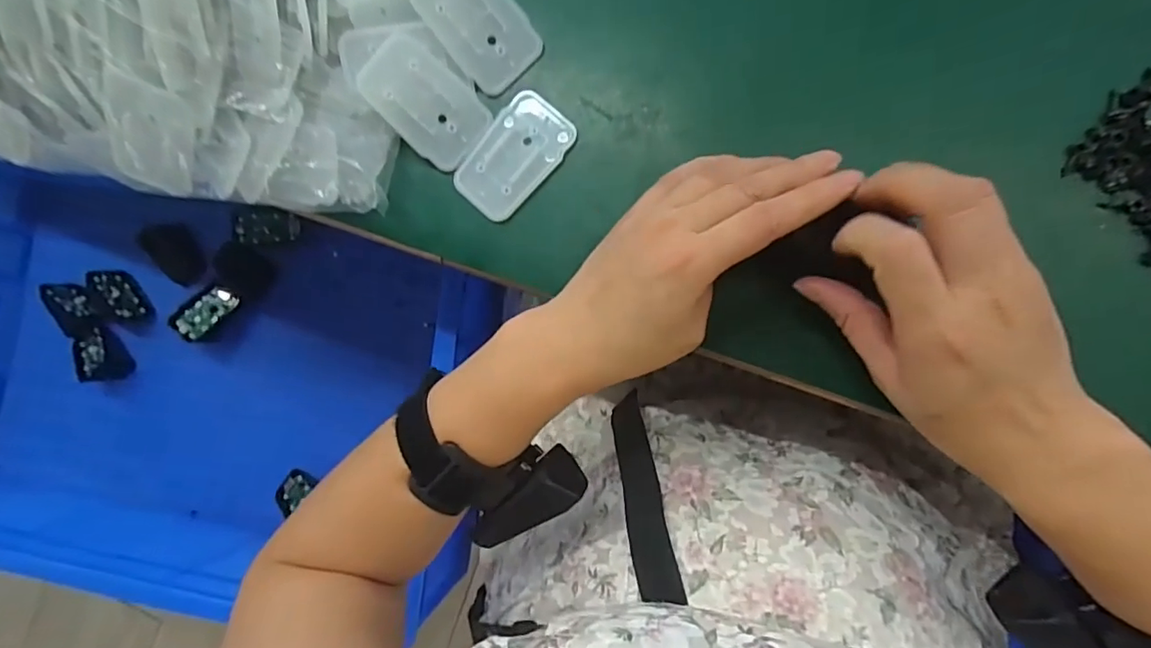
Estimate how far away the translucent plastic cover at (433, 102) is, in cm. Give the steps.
Opposite edges: (371, 56), (475, 147)
Physical span ~ 7.6 cm
Span in the image = sqrt((475 - 371)**2 + (147 - 56)**2) = 138 px
Focal length ~ 550 px
Depth = focal length * physical span / span in the image = 550 * 7.6 / 138 = 30.3 cm
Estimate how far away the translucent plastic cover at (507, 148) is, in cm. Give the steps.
Opposite edges: (556, 108), (470, 203)
Physical span ~ 7.3 cm
Span in the image = sqrt((556 - 470)**2 + (203 - 108)**2) = 128 px
Depth = focal length * physical span / span in the image = 550 * 7.3 / 128 = 31.4 cm
